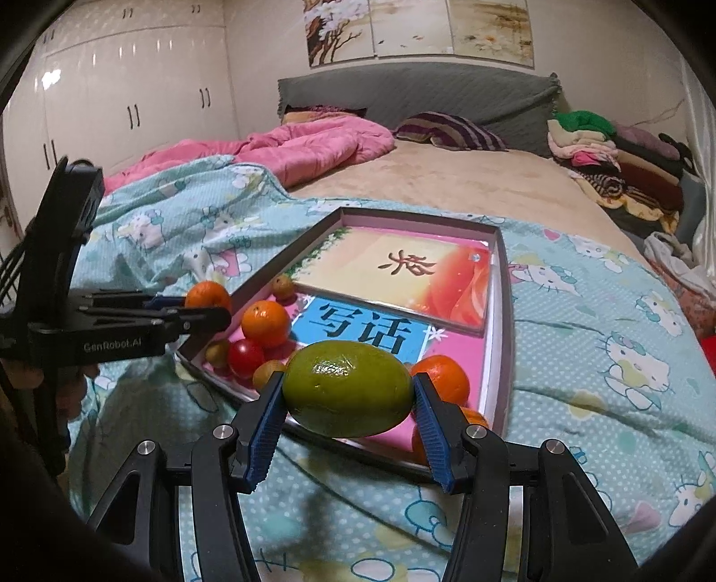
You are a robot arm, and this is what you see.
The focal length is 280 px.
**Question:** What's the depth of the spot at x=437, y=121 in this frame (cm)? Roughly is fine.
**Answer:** Approx. 118 centimetres.

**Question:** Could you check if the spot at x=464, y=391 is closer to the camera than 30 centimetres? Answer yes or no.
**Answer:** Yes.

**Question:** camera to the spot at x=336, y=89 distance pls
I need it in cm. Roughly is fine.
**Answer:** Approx. 163 centimetres.

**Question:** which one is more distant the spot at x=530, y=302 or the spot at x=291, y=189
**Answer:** The spot at x=291, y=189.

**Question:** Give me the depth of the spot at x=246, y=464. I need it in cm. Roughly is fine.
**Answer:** Approx. 6 centimetres.

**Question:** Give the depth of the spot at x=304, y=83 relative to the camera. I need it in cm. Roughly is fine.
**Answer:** Approx. 169 centimetres.

